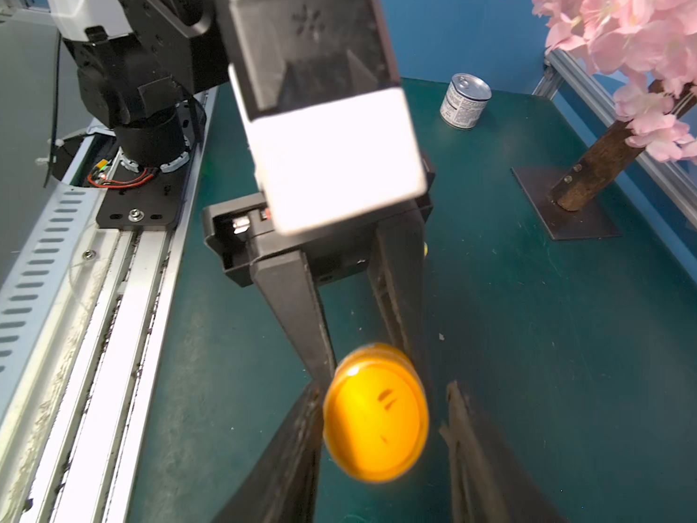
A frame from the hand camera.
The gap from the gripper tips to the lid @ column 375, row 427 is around 0.6 cm.
